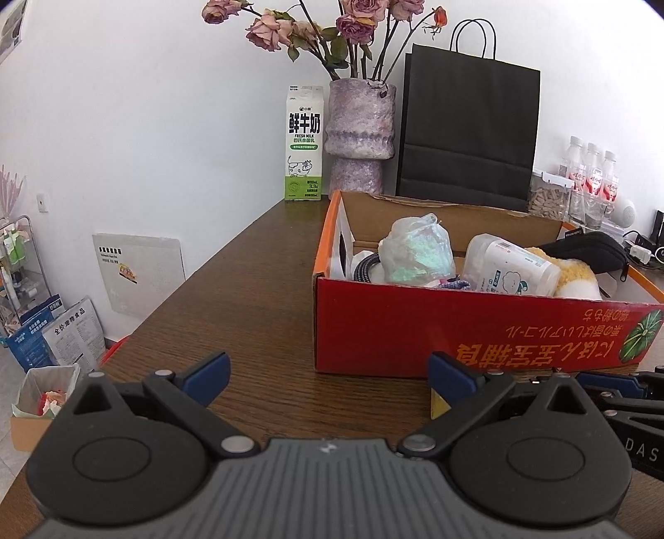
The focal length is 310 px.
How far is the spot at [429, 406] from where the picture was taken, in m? 0.172 meters, roughly.
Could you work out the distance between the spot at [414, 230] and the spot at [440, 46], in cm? roughly 52.6 centimeters
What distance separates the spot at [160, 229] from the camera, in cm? About 80.9 centimeters.
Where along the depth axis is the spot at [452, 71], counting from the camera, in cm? Close to 43.5 centimeters.
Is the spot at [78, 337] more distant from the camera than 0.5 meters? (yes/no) Yes
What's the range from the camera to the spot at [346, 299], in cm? The camera is 16.4 centimeters from the spot at [346, 299].
